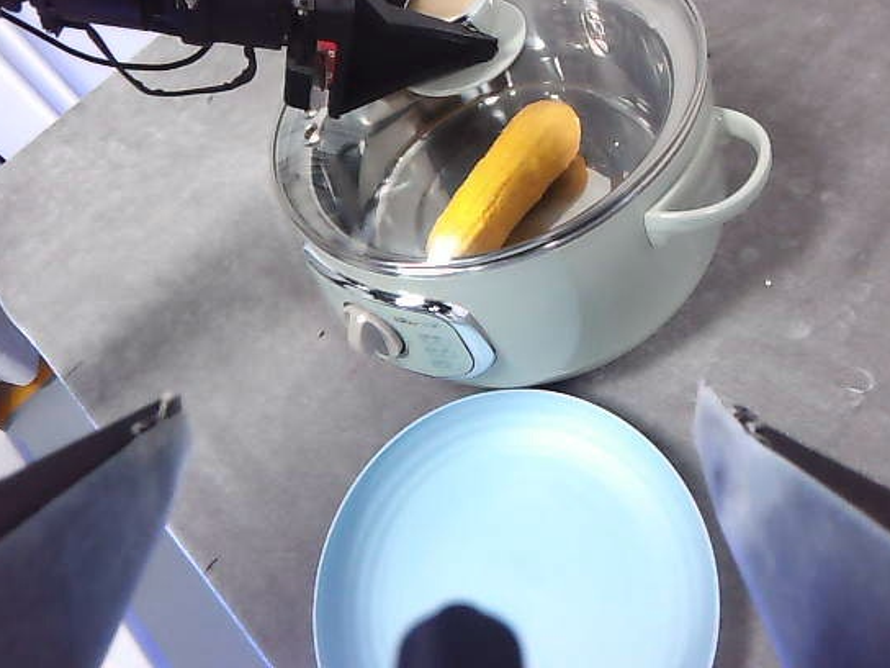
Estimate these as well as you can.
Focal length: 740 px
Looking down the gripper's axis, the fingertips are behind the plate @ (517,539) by 19.0 cm.
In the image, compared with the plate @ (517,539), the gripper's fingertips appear higher.
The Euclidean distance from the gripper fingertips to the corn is 29.9 cm.
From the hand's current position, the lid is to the right.
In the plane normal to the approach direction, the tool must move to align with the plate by 3.6 cm right and 19.4 cm down.
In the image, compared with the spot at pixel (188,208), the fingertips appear lower.
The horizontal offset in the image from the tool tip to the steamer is 5.7 cm right.
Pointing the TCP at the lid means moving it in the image up.
